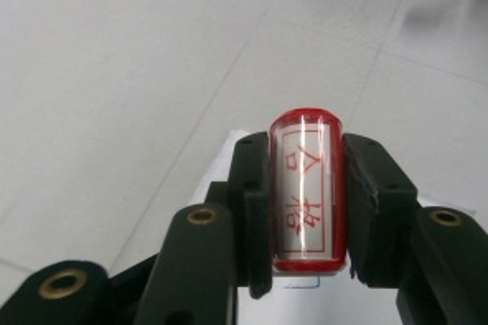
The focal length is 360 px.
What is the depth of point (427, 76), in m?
0.247
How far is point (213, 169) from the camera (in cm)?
21.8
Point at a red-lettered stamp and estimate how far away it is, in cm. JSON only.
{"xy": [307, 198], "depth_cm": 10.3}
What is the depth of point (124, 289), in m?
0.073
